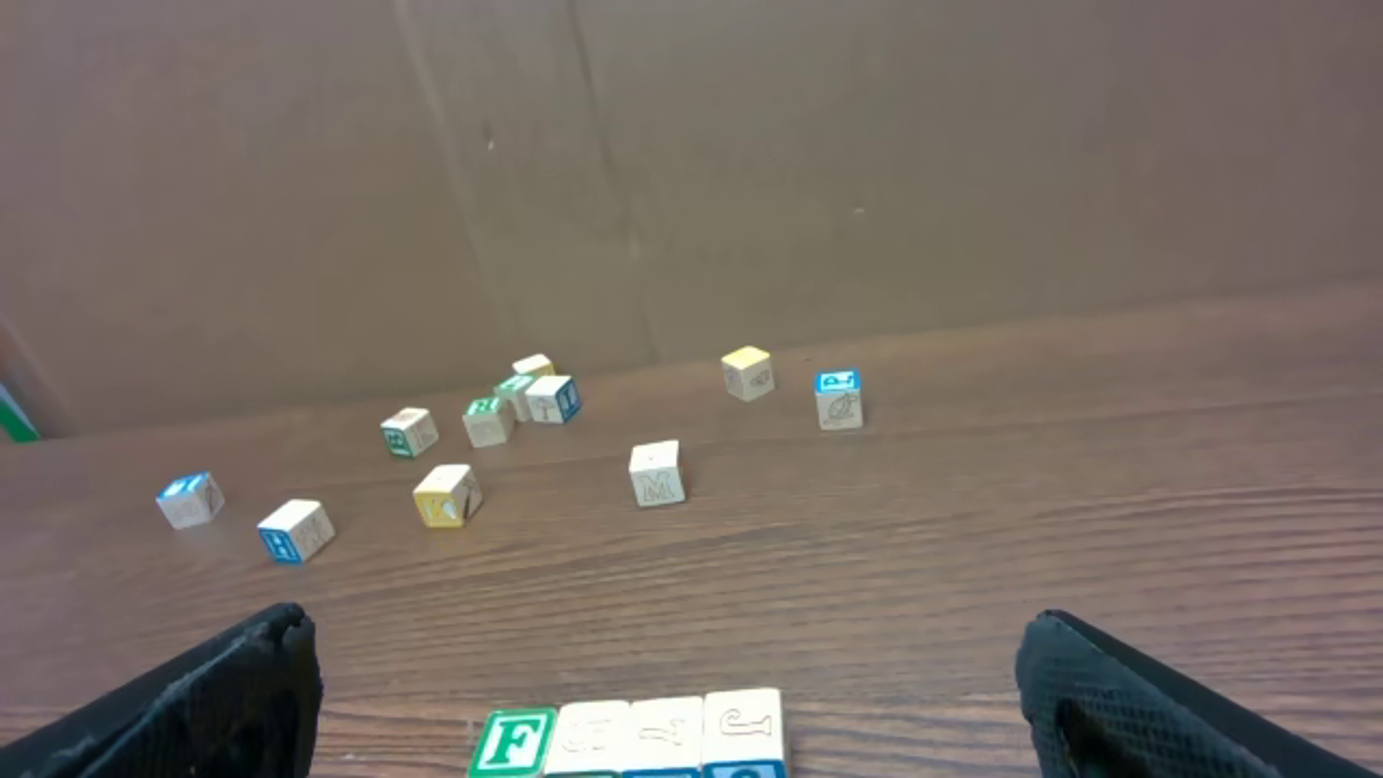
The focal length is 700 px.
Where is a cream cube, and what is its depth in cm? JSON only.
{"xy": [294, 530], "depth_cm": 46.6}
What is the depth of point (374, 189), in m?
0.637
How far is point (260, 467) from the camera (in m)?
0.635
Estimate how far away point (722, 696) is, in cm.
27.2
